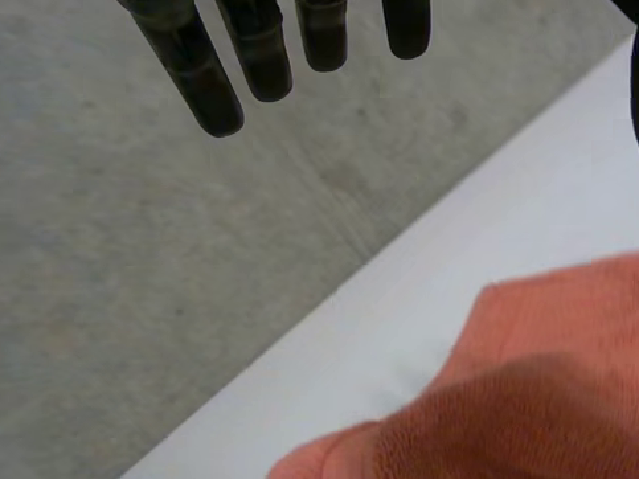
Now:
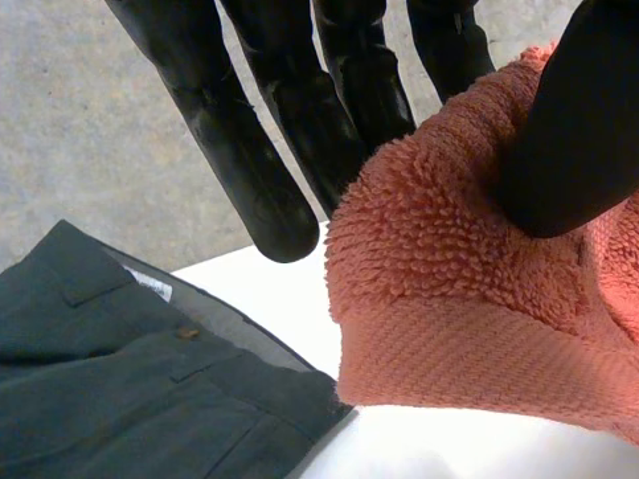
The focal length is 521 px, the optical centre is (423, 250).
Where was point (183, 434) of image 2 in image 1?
out of view
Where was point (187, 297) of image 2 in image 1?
out of view
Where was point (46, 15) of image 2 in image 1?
out of view
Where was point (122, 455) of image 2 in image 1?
out of view
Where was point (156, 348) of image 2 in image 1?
out of view
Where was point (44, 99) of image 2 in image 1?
out of view
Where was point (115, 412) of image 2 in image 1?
out of view
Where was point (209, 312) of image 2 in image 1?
out of view
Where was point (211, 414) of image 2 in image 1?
out of view
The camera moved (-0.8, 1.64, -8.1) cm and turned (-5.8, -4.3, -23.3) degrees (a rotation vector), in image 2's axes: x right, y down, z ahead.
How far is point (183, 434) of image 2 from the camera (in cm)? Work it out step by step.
Match in image 1: out of view, so can't triangulate
Estimated depth ≈ 30.1 cm
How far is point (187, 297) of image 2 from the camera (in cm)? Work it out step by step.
Match in image 1: out of view, so can't triangulate
Estimated depth ≈ 46.0 cm
